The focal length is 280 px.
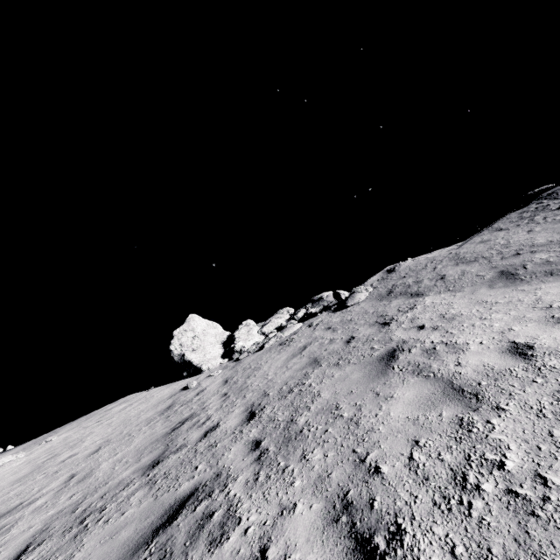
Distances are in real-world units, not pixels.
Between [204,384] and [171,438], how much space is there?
13.6 ft

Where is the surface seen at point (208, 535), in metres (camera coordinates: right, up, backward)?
(-0.77, -2.77, -3.03)

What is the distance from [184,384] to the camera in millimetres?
12359

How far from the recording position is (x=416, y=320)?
6660 millimetres

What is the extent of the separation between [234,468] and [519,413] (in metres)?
3.65

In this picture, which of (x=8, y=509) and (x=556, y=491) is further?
(x=8, y=509)

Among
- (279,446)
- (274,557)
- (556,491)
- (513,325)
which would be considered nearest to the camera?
(556,491)

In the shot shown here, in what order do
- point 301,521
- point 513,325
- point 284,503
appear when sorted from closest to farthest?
point 301,521
point 284,503
point 513,325

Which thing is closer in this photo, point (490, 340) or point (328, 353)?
point (490, 340)

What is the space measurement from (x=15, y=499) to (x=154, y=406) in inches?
167

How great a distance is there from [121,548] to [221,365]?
9.66 m

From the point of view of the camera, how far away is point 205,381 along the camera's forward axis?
11320 millimetres

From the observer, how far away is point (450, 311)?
630 centimetres

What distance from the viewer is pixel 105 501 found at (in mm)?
5012

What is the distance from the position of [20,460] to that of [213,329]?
8.78m

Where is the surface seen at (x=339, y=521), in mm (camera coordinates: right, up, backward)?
(527, -2157, -2496)

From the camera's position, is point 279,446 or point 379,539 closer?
point 379,539

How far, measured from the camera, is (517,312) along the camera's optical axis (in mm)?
4891

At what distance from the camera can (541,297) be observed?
5109 millimetres

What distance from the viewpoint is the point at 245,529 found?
288cm

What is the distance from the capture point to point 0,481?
8625 millimetres

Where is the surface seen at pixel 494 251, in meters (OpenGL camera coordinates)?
(6.79, 0.90, -8.85)

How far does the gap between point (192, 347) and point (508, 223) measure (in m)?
15.3
